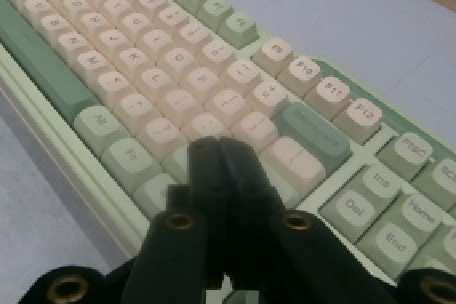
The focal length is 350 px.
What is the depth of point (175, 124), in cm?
16.4
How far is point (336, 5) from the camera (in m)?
0.307
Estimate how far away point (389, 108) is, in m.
0.185
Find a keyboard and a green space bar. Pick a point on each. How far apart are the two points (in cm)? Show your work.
Keyboard: at (135, 69), depth ≈ 17.7 cm
Green space bar: at (69, 96), depth ≈ 16.2 cm
Offset across the image ≈ 3.3 cm
Depth offset = 17.7 - 16.2 = 1.5 cm
Total distance = √(offset across the image² + depth offset²) = √(3.3² + 1.5²) = 3.6 cm
